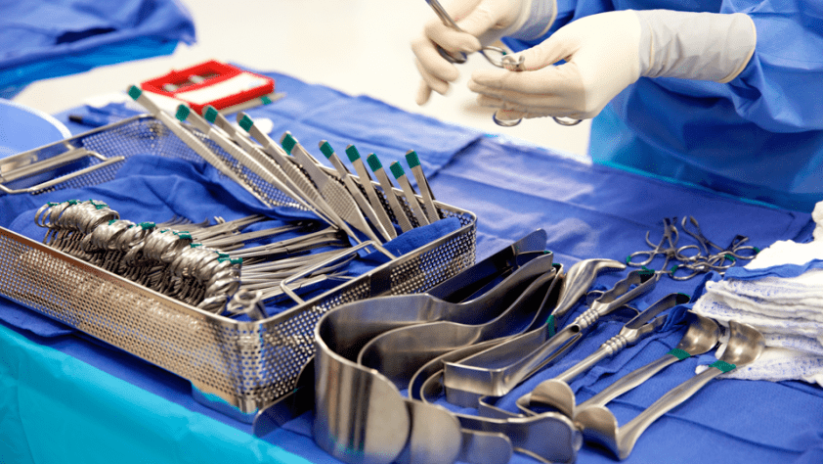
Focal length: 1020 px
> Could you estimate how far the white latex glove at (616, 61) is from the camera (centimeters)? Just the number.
80.5
